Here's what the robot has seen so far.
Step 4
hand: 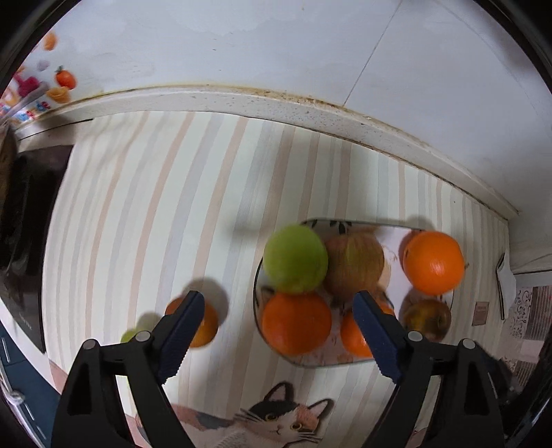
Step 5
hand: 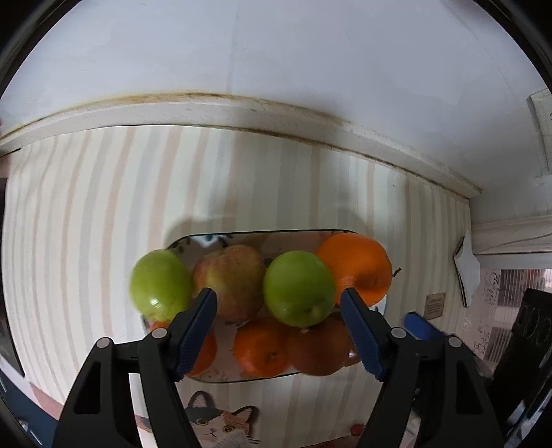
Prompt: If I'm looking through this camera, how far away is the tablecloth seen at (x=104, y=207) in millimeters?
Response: approx. 185 mm

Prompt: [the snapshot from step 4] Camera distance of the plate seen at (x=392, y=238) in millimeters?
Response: approx. 230 mm

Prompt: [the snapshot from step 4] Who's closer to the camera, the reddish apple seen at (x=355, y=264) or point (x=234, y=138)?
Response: the reddish apple seen at (x=355, y=264)

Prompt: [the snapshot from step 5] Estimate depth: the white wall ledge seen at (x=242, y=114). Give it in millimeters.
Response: approx. 204 mm

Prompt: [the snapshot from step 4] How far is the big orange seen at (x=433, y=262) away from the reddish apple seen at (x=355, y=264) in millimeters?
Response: approx. 97 mm

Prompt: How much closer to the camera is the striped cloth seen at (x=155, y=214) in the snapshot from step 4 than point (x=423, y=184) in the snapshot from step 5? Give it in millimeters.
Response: 80 mm

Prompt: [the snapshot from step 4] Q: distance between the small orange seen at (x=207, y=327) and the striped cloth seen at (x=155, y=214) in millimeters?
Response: approx. 147 mm

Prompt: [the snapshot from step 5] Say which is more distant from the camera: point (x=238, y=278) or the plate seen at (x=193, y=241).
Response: the plate seen at (x=193, y=241)

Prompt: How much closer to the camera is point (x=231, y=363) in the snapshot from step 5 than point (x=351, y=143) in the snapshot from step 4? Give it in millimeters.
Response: 72 mm

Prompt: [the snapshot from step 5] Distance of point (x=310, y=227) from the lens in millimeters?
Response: approx. 245 mm

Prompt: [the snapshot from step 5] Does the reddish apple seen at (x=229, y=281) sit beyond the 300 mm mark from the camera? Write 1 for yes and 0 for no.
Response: 0

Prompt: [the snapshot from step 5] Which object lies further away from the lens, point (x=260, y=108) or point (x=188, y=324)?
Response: point (x=260, y=108)

